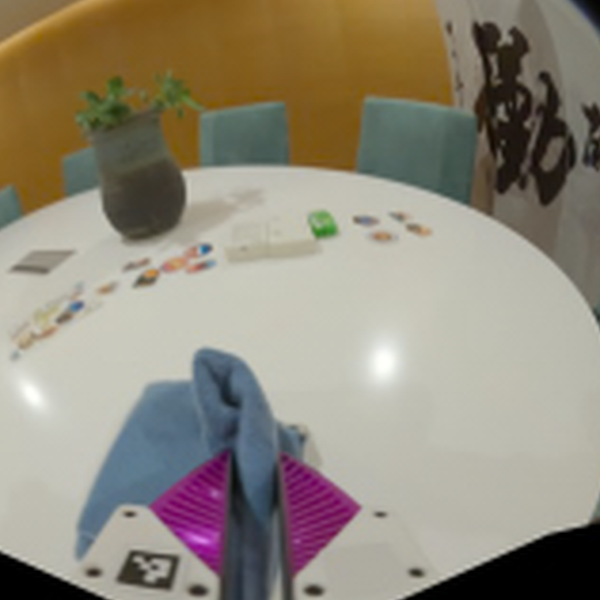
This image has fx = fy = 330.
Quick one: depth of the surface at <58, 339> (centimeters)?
about 42.7 centimeters
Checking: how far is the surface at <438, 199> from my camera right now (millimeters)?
about 742 millimeters
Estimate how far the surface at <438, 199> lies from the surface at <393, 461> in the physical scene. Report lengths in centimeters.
about 67.4 centimeters
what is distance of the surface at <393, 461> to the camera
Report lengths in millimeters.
about 255 millimeters
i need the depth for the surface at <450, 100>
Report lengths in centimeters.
about 185.8 centimeters
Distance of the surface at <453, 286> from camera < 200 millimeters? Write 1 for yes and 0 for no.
0
